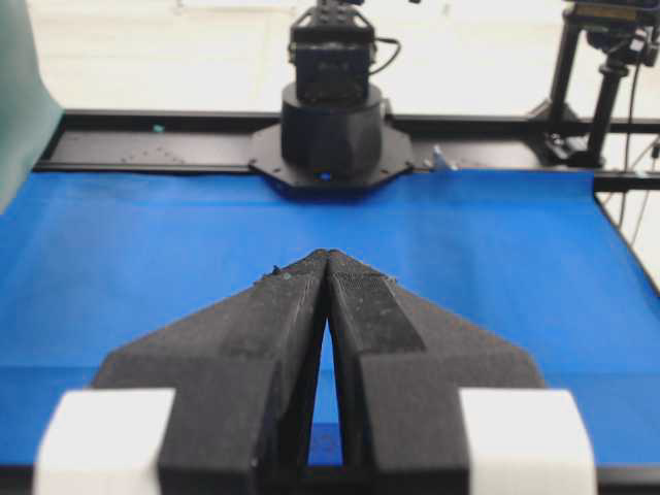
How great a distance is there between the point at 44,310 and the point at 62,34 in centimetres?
312.9

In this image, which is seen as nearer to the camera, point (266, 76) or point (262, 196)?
point (262, 196)

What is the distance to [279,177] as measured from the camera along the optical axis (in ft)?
2.460

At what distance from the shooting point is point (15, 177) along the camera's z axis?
2.510ft

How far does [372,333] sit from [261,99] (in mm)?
2577

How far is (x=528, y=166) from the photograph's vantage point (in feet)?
2.733

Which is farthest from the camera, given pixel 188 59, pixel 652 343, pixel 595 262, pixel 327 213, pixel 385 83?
pixel 188 59

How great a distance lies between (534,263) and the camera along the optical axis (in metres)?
0.654

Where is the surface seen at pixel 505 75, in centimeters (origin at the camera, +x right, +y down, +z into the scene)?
(76.6, -68.6, 268.6)

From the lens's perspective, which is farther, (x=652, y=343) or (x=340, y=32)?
(x=340, y=32)

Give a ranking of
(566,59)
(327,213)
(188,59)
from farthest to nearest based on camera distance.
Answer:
(188,59)
(566,59)
(327,213)

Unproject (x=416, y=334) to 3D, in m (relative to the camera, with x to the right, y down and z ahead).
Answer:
(0.015, 0.014, 0.100)

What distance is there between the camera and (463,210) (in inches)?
28.99

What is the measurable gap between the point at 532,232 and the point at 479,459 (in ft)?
2.177

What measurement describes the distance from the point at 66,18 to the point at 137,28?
473 millimetres

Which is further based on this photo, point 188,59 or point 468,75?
point 188,59

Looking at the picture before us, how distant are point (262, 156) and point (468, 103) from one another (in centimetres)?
179.6

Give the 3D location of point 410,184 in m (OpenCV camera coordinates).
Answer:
(0.107, -0.069, 0.762)

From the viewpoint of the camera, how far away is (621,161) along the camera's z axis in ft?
2.791

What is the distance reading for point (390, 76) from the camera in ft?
8.709

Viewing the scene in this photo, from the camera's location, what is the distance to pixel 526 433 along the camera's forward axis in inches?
2.86

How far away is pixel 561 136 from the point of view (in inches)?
35.94

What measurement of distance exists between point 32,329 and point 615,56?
0.697 meters
